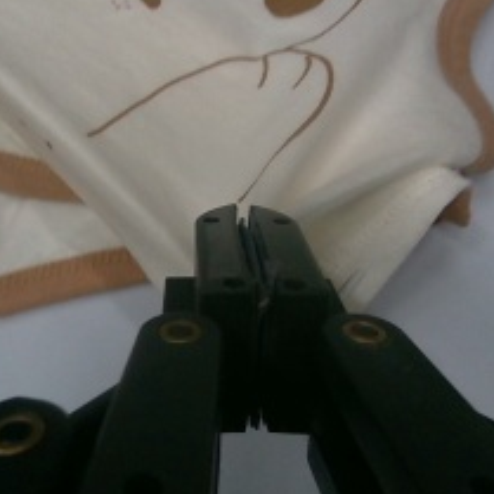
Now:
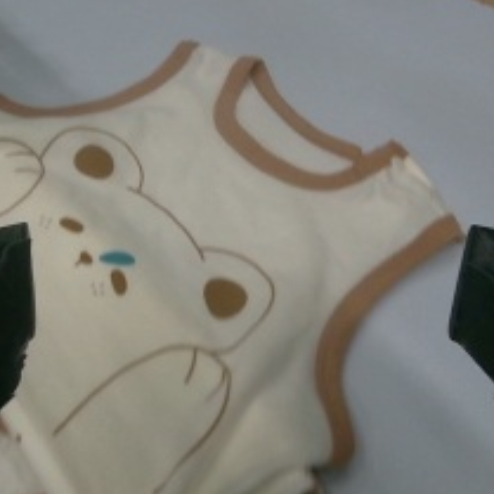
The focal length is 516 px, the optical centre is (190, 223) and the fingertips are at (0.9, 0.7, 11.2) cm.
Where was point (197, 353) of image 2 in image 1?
[268, 59]
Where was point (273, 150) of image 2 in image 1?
out of view
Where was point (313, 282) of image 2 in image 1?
out of view
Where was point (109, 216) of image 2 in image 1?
out of view
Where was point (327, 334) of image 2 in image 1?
[446, 19]
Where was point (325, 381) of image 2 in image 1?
[453, 71]
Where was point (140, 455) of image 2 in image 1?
[206, 158]
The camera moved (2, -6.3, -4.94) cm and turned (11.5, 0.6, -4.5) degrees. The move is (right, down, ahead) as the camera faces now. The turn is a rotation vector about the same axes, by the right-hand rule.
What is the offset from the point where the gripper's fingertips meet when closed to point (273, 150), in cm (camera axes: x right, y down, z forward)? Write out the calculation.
Match in image 1: out of view, so can't triangulate
Depth ~ 30.0 cm
Right of the camera = (x - centre x) * depth / focal length = (273 - 190) * 30.0 / 516 = 4.8 cm
Down from the camera = (y - centre y) * depth / focal length = (150 - 223) * 30.0 / 516 = -4.2 cm
Offset = (right, down, depth) - fingertips = (4.8, -4.2, 30.0) - (0.9, 0.7, 11.2) = (3.9, -4.9, 18.8) cm
Between the fingers? no
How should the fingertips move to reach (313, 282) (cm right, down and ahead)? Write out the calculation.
Match in image 1: out of view, so can't triangulate
Depth ~ 24.2 cm
Right of the camera = (x - centre x) * depth / focal length = (313 - 190) * 24.2 / 516 = 5.8 cm
Down from the camera = (y - centre y) * depth / focal length = (282 - 223) * 24.2 / 516 = 2.8 cm
Offset = (right, down, depth) - fingertips = (5.8, 2.8, 24.2) - (0.9, 0.7, 11.2) = (4.9, 2.1, 13.0) cm
Between the fingers? no
